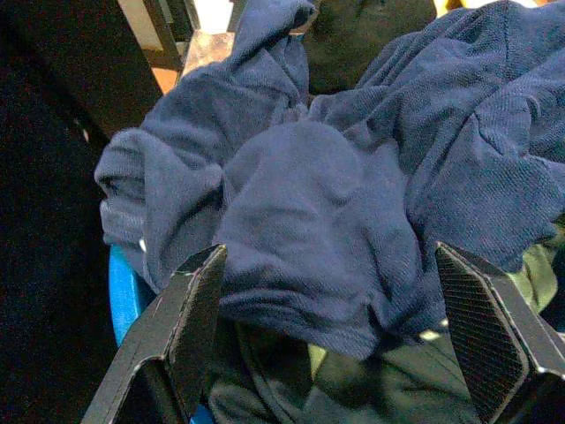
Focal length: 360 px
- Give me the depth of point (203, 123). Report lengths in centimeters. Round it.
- approximately 20 centimeters
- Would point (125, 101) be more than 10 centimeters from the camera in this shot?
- yep
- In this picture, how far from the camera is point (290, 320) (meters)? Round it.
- approximately 0.15 meters
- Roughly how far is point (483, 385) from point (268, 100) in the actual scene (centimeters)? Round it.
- approximately 17 centimeters
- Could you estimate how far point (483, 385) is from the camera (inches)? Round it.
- approximately 3 inches
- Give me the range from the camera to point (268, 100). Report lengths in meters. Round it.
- approximately 0.21 meters
